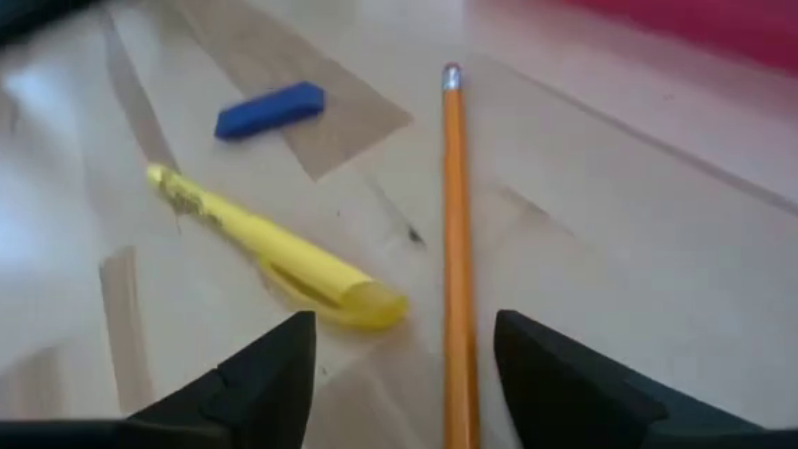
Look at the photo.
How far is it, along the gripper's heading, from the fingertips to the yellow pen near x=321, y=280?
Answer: 2.3 centimetres
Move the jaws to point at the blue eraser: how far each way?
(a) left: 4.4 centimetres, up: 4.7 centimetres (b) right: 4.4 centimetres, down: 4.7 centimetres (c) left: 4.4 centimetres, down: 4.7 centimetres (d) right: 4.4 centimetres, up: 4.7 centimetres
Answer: a
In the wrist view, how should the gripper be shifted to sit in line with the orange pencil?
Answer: Right: 1.1 centimetres, down: 1.6 centimetres
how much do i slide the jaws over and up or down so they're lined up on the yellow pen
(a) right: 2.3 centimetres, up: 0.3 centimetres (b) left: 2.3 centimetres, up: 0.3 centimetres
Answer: b
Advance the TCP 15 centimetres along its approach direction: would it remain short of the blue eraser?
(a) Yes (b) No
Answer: b
